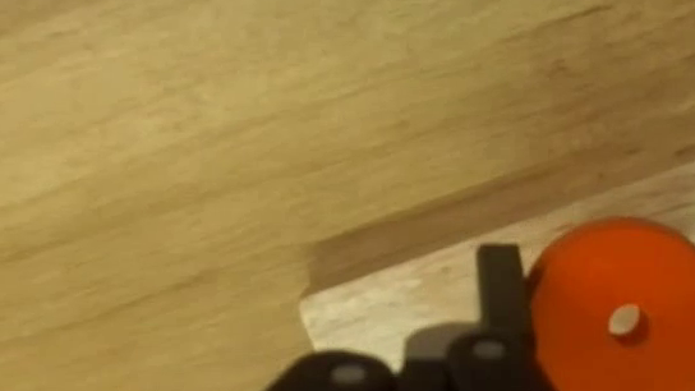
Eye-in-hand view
Depth of the surface at (47,180) from the viewer?
Estimated at 22.8 cm.
Camera distance of the surface at (281,21)?
The depth is 20.8 cm.
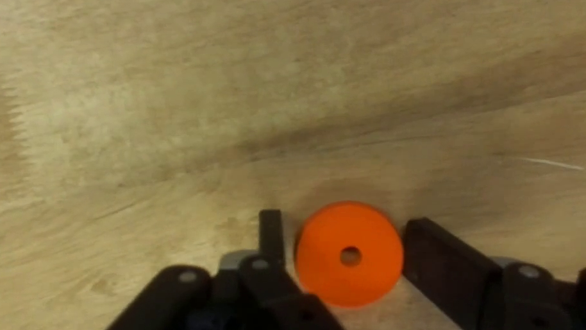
Depth of the surface at (86,143) from the viewer?
Estimated at 17.0 cm.
Camera distance of the surface at (386,43)?
The depth is 16.7 cm.
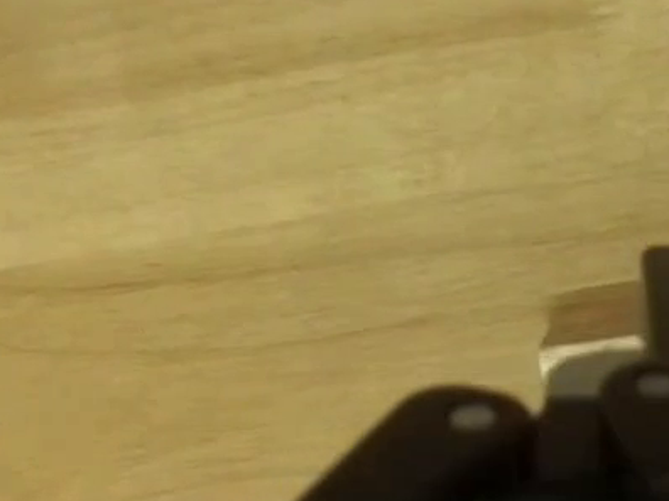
Depth of the surface at (264,161) from the viewer?
Estimated at 31.2 cm.
Camera distance of the surface at (244,272)?
The depth is 32.5 cm.
